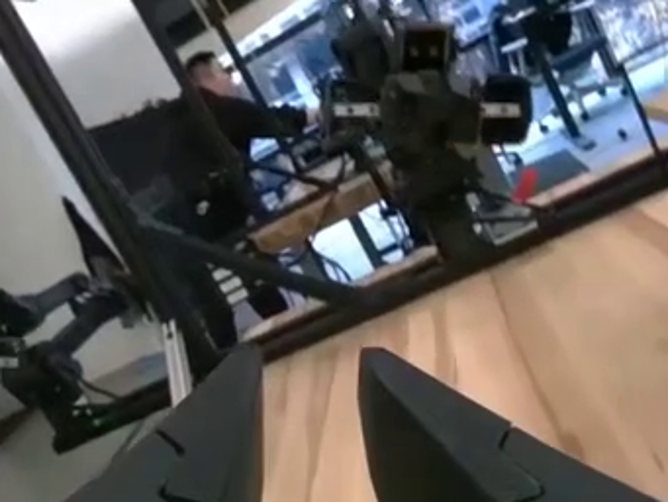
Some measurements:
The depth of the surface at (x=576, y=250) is 2.2 feet.
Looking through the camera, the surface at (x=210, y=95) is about 8.7 feet away.
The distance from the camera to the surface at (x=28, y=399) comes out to 2.8 feet.
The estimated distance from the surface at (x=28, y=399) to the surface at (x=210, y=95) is 6.6 feet.
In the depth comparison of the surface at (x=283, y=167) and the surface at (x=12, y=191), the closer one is the surface at (x=283, y=167).
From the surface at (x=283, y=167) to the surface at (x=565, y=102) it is 7.2 feet.
